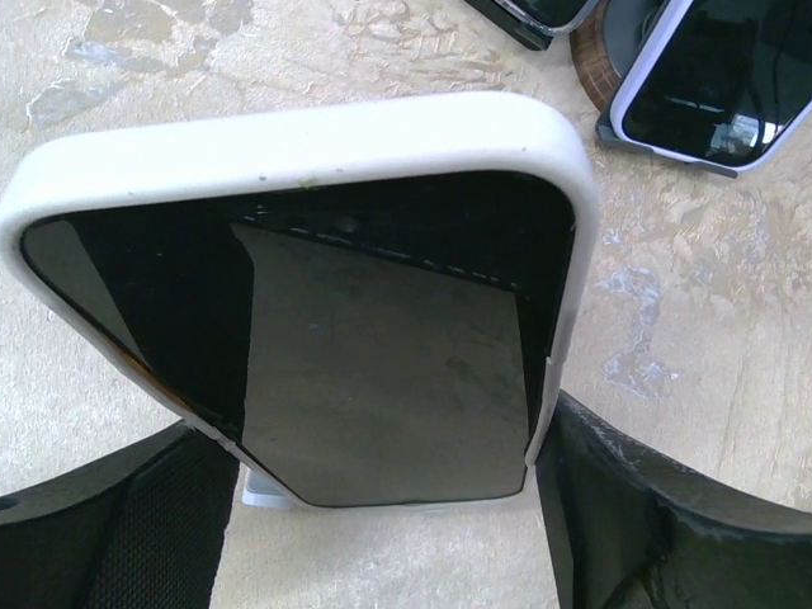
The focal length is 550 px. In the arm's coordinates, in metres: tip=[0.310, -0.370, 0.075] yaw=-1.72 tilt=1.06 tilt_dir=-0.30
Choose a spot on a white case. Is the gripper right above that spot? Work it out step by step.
White case: pixel (458, 132)
Where the gripper would land: (399, 402)
Error right in the image ≈ -0.014 m, after correcting for the viewing angle (in raw pixels, the point is right of the landing spot)
Error up in the image ≈ 0.024 m
Image right, in the arm's axes = (cos(yaw), sin(yaw)) = (cos(-1.72), sin(-1.72)) = (-0.149, -0.989)
Image up, in the arm's axes = (-sin(yaw), cos(yaw)) = (0.989, -0.149)
Move = error right × image right + error up × image up = -0.014 × (-0.149, -0.989) + 0.024 × (0.989, -0.149) = (0.026, 0.010) m
Target = tip + move = (0.310, -0.370) + (0.026, 0.010) = (0.336, -0.360) m
Length of the move = √(0.026² + 0.010²) = 0.028 m
Lined up (within 0.02 m)? 0.028 ≥ 0.02, so no
